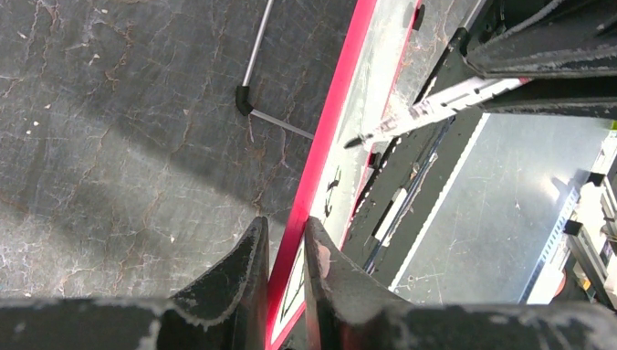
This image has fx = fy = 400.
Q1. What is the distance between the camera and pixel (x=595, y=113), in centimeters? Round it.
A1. 14 cm

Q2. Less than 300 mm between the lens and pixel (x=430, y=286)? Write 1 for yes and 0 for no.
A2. 0

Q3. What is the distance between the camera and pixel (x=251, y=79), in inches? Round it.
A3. 14 in

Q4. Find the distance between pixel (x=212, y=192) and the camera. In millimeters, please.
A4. 340 mm

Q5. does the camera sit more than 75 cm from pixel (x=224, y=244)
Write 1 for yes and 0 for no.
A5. 0

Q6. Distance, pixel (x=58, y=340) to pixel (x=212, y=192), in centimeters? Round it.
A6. 32 cm

